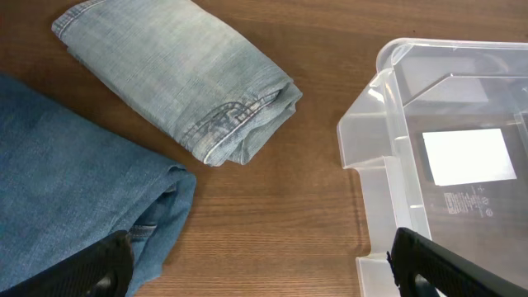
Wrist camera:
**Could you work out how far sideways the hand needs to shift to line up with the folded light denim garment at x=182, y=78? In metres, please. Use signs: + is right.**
-0.088

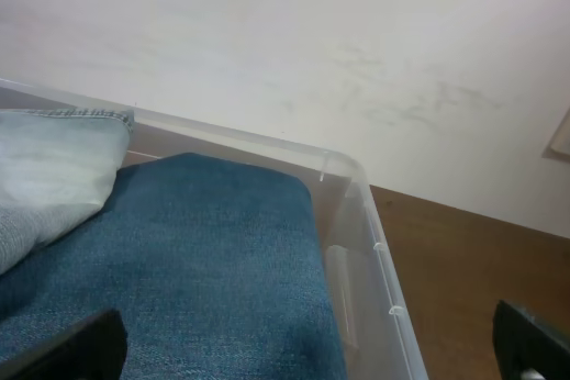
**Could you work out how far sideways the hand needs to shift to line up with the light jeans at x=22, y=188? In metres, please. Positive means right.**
-0.167

